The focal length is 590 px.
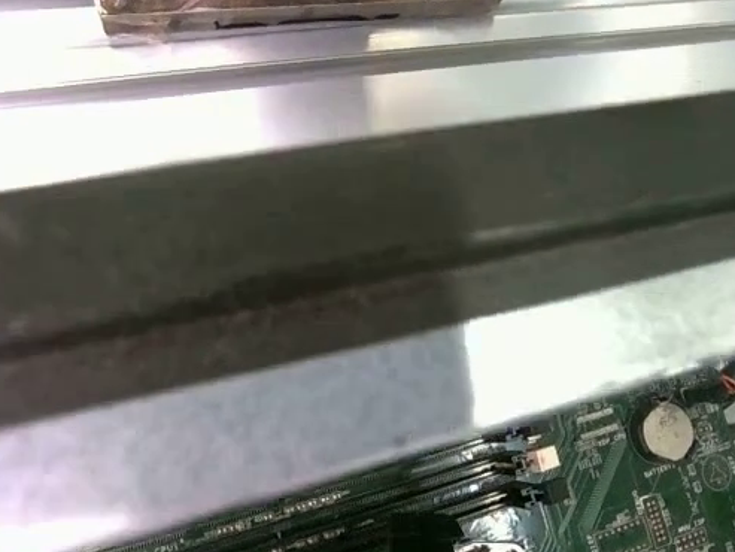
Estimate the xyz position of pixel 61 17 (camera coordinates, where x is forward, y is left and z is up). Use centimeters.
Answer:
(22.0, 11.0, 9.3)

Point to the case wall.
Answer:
(357, 248)

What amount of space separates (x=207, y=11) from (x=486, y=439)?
18.1 centimetres

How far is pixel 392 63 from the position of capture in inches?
9.71

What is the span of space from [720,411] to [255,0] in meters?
0.229

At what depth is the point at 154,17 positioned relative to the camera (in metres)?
0.220

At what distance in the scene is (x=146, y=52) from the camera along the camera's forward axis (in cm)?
22.4

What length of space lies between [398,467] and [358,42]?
168 mm

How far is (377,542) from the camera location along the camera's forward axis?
0.167 m

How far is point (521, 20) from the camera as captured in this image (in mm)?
267

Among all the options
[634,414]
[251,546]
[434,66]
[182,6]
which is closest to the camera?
[251,546]

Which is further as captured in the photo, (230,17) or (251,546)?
(230,17)

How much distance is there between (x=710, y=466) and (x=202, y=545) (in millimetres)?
173

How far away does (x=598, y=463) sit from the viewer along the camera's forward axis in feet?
0.632

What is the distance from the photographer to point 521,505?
0.181 meters

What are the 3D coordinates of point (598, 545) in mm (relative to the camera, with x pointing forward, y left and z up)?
(185, -76, -88)

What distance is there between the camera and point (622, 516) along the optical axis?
0.189 m

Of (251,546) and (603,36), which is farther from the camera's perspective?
(603,36)
